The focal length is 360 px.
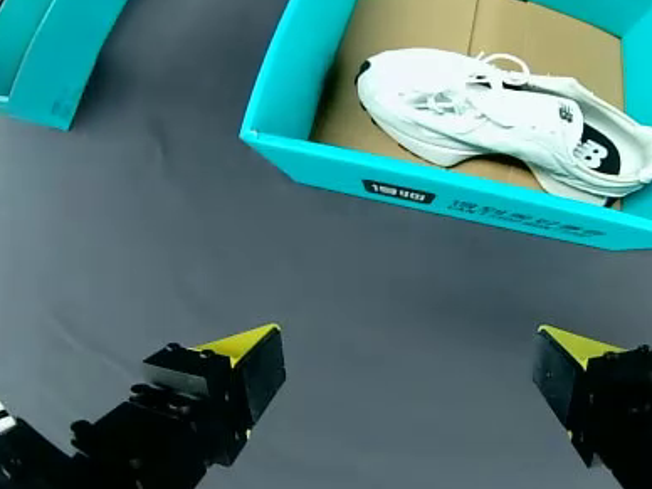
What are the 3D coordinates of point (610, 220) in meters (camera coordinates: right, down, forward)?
(0.187, -0.011, 0.179)

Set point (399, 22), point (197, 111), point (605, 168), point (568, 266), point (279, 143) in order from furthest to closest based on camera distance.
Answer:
point (197, 111)
point (399, 22)
point (568, 266)
point (605, 168)
point (279, 143)

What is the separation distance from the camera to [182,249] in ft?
1.257

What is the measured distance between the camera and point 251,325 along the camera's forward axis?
36.7 centimetres

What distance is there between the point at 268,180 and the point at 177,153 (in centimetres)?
12.7

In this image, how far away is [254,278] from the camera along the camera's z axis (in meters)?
0.365

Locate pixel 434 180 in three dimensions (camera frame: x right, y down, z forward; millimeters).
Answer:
(65, -38, 202)

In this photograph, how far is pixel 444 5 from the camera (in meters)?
0.326

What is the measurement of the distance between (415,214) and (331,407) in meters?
0.222

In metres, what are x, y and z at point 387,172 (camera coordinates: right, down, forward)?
(0.038, -0.045, 0.216)

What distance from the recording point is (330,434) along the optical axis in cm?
35.0

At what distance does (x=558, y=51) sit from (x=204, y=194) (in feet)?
1.458

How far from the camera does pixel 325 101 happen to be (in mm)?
353

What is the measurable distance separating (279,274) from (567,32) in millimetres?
442

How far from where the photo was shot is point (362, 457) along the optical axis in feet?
1.127

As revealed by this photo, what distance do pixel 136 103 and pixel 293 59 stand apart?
0.931ft

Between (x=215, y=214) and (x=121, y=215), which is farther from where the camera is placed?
(x=121, y=215)

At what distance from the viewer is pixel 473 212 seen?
0.916 ft

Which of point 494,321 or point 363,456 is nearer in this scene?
point 494,321

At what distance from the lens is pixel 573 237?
27.4cm

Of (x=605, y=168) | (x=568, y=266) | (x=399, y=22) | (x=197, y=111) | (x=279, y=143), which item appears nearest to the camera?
(x=279, y=143)

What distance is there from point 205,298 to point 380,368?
200 mm

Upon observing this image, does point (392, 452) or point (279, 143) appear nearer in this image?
point (279, 143)
